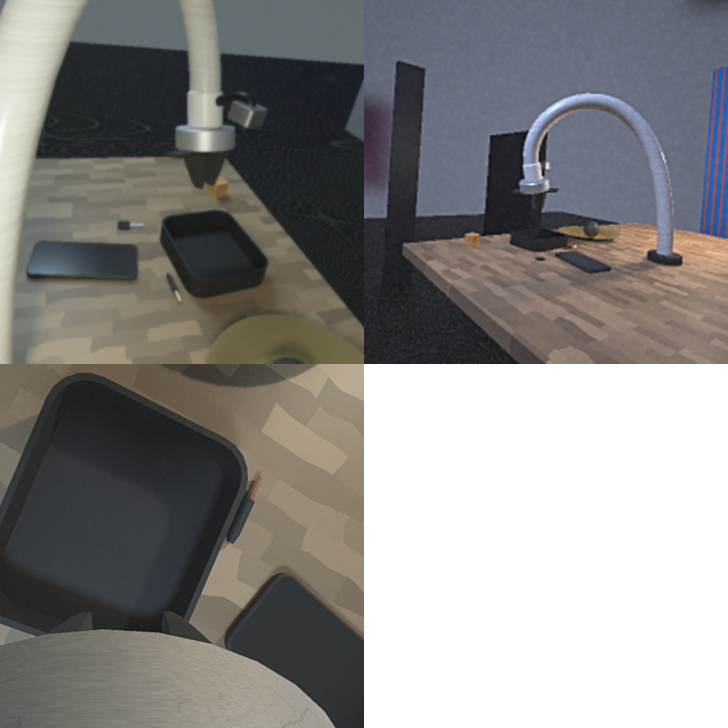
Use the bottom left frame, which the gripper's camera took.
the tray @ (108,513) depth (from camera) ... 21.0cm
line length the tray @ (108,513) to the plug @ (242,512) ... 9.1cm
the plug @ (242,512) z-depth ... 22.7cm
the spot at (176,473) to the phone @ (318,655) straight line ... 16.8cm
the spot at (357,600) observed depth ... 26.2cm
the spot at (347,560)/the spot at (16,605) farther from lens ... the spot at (347,560)
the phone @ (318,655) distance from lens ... 24.8cm
